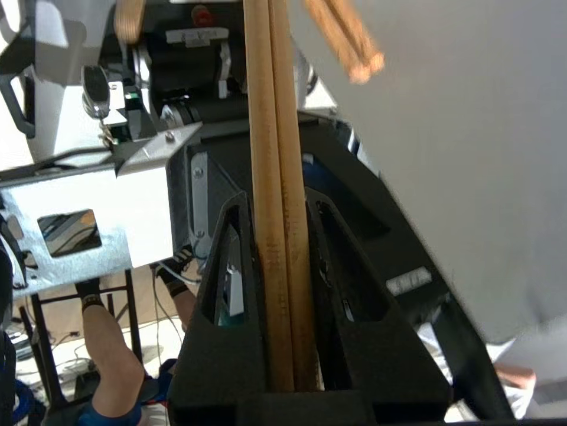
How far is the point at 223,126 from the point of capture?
0.416 meters

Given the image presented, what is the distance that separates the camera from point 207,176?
1.299 feet

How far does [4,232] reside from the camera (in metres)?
0.335

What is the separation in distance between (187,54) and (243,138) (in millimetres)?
268

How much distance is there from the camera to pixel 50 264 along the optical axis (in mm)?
385

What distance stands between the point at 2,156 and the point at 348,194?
3.045ft

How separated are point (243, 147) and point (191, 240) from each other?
5.39 inches

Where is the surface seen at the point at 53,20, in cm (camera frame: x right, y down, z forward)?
(-28.8, -24.0, 45.2)

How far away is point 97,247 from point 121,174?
3.73 inches

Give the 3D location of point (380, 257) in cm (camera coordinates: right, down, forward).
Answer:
(7.9, 3.7, 33.0)

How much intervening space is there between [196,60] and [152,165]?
29.4 centimetres

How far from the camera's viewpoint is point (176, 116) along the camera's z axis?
451mm

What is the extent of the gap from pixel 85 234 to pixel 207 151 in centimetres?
15.5

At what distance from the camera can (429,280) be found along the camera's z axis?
0.319 metres

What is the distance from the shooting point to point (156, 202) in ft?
1.298

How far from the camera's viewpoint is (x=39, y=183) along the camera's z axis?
0.331m

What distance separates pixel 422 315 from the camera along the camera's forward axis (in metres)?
0.311

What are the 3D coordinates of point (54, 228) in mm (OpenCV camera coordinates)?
(-232, 15, 363)
